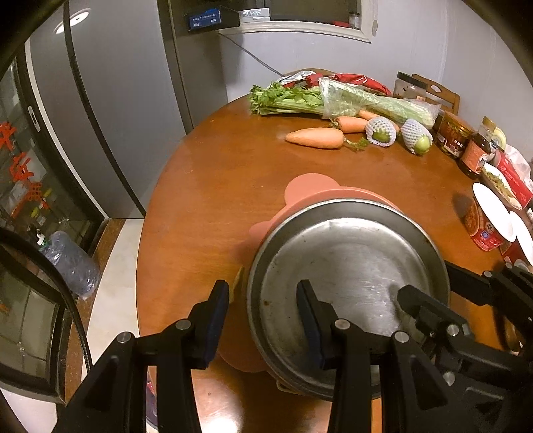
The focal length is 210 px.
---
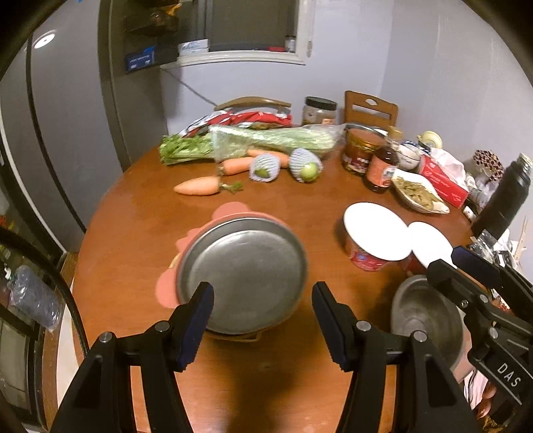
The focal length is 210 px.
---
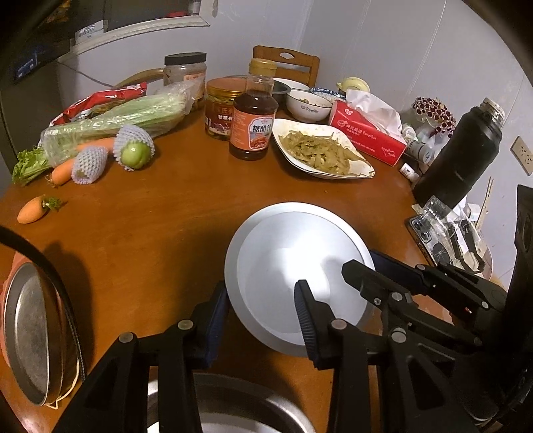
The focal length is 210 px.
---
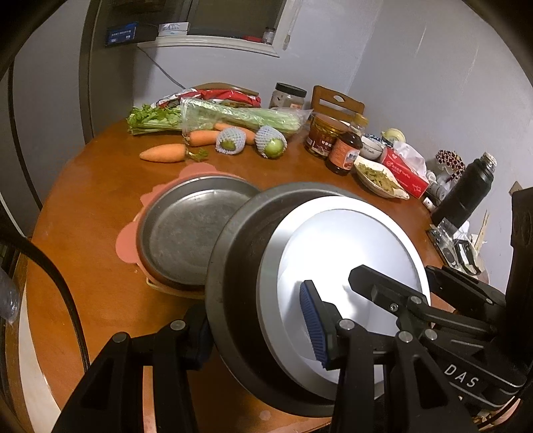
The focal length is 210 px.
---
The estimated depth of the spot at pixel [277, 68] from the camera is 104.2 cm.
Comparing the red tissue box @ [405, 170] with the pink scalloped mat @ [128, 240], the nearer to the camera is the pink scalloped mat.
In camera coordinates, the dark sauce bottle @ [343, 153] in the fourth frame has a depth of 40.6 cm.
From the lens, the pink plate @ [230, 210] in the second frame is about 25.9 cm away.
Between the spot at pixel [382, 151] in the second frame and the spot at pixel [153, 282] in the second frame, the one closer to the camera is the spot at pixel [153, 282] in the second frame.
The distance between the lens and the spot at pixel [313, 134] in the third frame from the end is 41.7 cm.
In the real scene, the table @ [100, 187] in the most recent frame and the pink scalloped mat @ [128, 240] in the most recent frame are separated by 17.0 cm, point to point.
